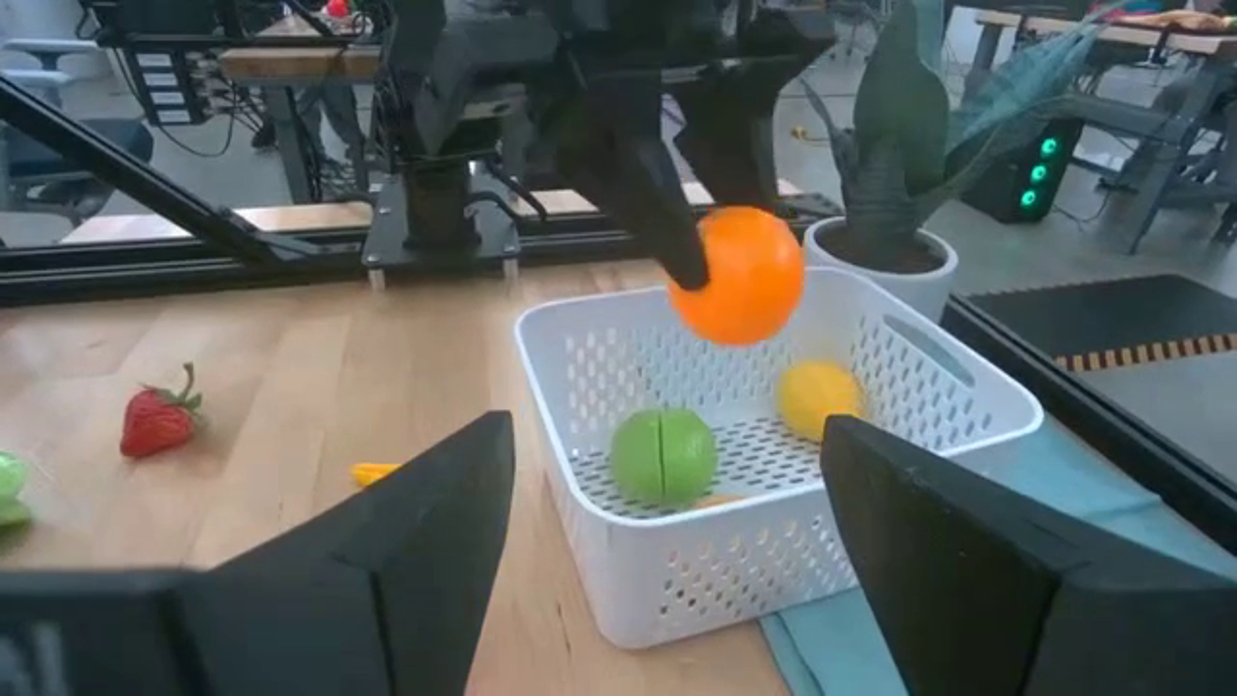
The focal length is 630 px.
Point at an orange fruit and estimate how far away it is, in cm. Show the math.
Pixel: (737, 310)
Edge pixels: (711, 338), (773, 215)
Size in the image = sqrt((773 - 711)^2 + (338 - 215)^2) = 138 px
Actual size ≈ 5.2 cm
Distance from the camera = focal length * actual size / size in the image = 630 * 5.2 / 138 = 23.7 cm
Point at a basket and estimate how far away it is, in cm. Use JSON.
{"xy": [689, 571], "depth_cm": 22.3}
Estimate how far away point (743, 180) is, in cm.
26.6
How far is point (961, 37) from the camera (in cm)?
324.8
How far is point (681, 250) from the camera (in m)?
0.231
